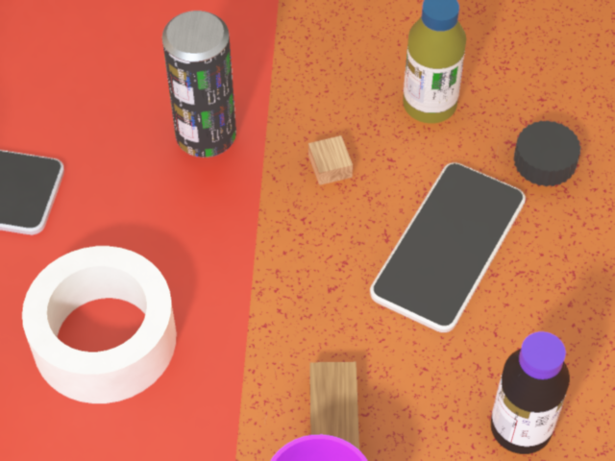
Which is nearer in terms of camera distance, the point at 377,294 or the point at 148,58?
the point at 377,294

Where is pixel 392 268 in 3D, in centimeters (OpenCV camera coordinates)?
(6.9, 3.1, 110.7)

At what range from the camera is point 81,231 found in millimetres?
1137

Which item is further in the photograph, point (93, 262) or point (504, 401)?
point (93, 262)

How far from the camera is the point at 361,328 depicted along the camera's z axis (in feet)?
3.563

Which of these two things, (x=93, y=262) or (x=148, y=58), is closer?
(x=93, y=262)

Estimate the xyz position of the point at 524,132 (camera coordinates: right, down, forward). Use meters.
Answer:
(0.184, -0.084, 1.167)

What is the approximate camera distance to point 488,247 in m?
1.119

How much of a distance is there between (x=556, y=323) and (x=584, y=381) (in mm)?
55

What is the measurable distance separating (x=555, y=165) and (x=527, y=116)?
0.244ft

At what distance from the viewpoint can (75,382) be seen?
1.025m

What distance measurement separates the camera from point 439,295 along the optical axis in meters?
1.093

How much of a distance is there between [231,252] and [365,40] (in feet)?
0.844

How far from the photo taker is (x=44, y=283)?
1053mm

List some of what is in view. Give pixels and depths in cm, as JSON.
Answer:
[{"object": "phone", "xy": [448, 247], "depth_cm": 111.9}]

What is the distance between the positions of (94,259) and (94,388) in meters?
0.102

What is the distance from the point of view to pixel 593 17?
1268mm

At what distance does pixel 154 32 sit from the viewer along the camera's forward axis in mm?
1259
